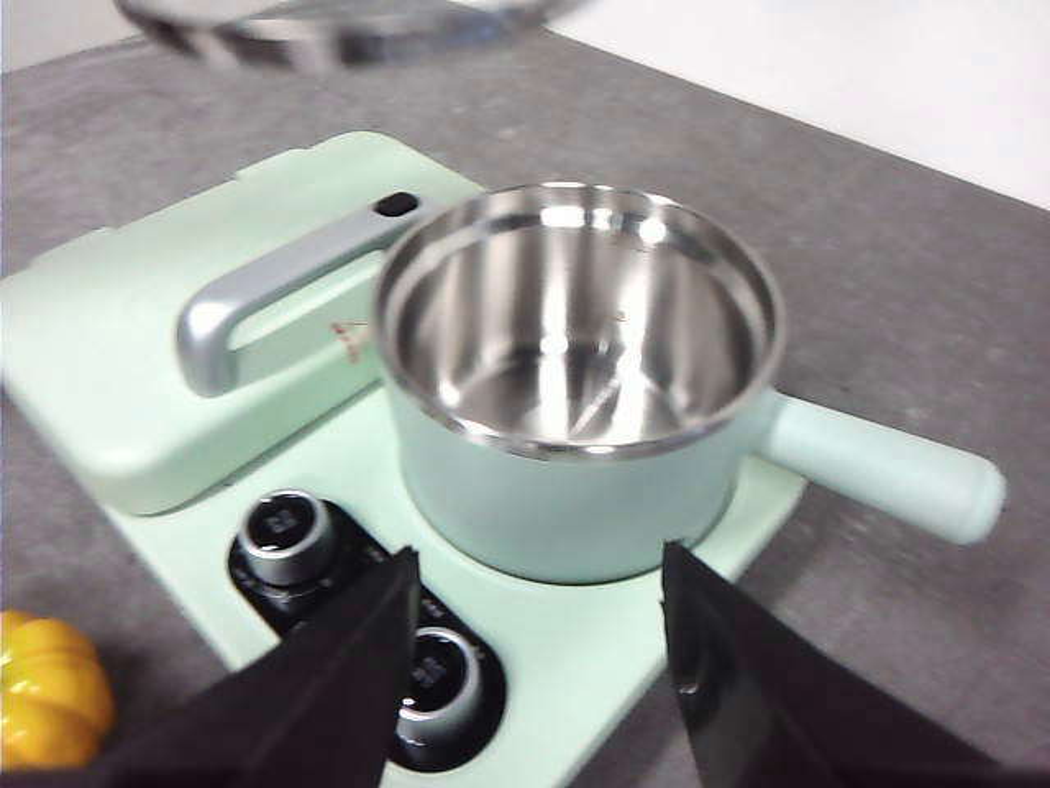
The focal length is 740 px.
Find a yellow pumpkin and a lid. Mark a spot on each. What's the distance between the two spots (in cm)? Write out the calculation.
Yellow pumpkin: at (56, 723), depth ≈ 26.6 cm
Lid: at (100, 357), depth ≈ 32.8 cm
Gap in the image plane ≈ 13.6 cm
Depth gap = 32.8 - 26.6 = 6.2 cm
Total distance = √(gap in the image plane² + depth gap²) = √(13.6² + 6.2²) = 14.9 cm
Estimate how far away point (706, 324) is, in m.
0.314
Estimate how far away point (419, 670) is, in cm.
24.8
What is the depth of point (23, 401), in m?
0.325
